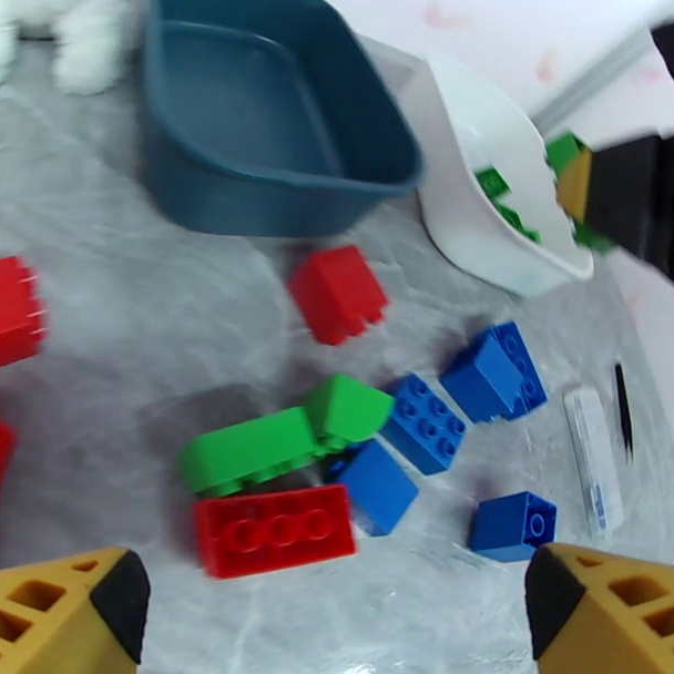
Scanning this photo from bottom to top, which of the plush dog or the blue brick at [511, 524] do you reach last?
The plush dog

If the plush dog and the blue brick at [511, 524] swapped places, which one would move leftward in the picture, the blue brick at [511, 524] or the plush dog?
The blue brick

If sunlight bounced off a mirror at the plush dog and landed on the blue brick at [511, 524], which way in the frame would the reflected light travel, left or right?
Right

